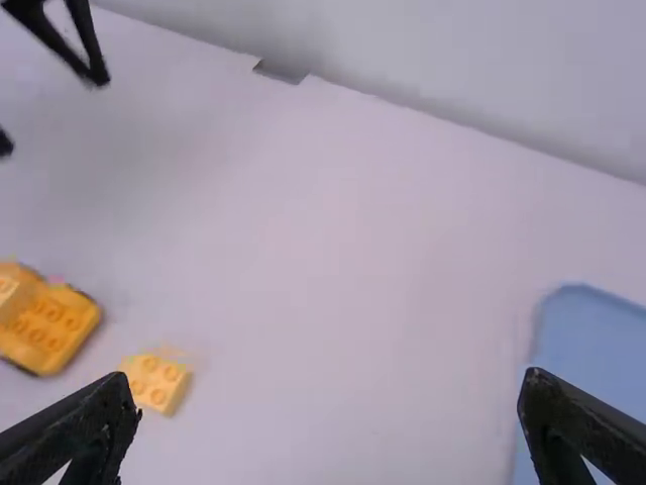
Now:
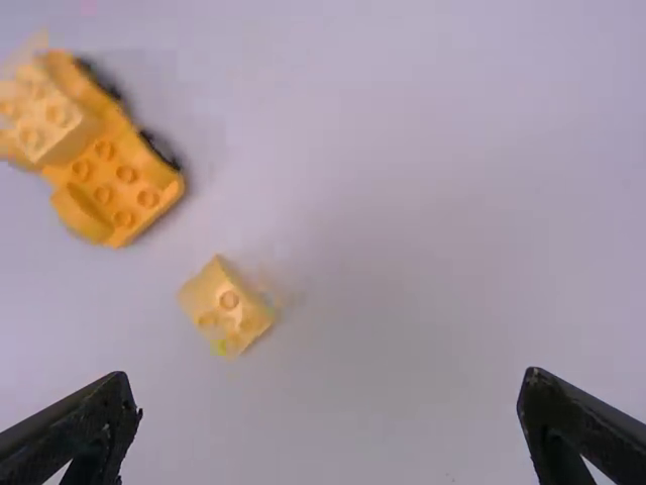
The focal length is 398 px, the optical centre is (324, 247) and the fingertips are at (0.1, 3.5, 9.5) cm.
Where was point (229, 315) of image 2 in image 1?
[154, 374]
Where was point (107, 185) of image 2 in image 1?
[39, 328]
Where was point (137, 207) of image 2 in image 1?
[65, 333]
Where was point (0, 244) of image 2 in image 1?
out of view
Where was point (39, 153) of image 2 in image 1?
out of view
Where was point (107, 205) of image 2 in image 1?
[40, 341]
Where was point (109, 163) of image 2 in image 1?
[39, 314]
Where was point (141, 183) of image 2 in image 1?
[66, 316]
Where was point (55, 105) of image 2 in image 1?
[1, 281]
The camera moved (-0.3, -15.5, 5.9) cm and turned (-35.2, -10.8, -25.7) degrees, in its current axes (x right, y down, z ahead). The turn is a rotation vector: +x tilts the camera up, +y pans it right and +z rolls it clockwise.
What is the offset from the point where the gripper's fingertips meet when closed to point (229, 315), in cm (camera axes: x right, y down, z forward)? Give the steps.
Same point in image 1: (154, 374)
Lens distortion: small
Corrected for the turn = (154, 374) rotated by (35.2, 10.8, 25.7) degrees = (249, 59)
Disparity in y = 59 - 315 = -256 px
Pixels from centre = 59 - 247 = -188 px
Depth = (focal length * move down - pixels from centre * move ahead) / disparity = (398 * (-15.5) - (-188) * 5.9) / (-256) = (-6169 - (-1109.2)) / (-256) = -5059.8 / (-256) = 19.8 cm
Right of the camera = (x - centre x) * depth / focal length = (229 - 324) * 19.8 / 398 = -4.7 cm
Down from the camera = (y - centre y) * depth / focal length = (315 - 247) * 19.8 / 398 = 3.4 cm
Offset = (right, down, depth) - fingertips = (-4.7, 3.4, 19.8) - (0.1, 3.5, 9.5) = (-4.8, -0.1, 10.3) cm
Between the fingers? no
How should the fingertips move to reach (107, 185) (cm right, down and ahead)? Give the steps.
Same point in image 1: (39, 328)
Lens distortion: small
Corrected for the turn = (39, 328) rotated by (35.2, 10.8, 25.7) degrees = (154, -43)
Disparity in y = -43 - 185 = -228 px
Pixels from centre = -43 - 247 = -290 px
Depth = (focal length * move down - pixels from centre * move ahead) / disparity = (398 * (-15.5) - (-290) * 5.9) / (-228) = (-6169 - (-1711)) / (-228) = -4458 / (-228) = 19.6 cm
Right of the camera = (x - centre x) * depth / focal length = (107 - 324) * 19.6 / 398 = -10.7 cm
Down from the camera = (y - centre y) * depth / focal length = (185 - 247) * 19.6 / 398 = -3.1 cm
Offset = (right, down, depth) - fingertips = (-10.7, -3.1, 19.6) - (0.1, 3.5, 9.5) = (-10.8, -6.6, 10.1) cm
Between the fingers? no
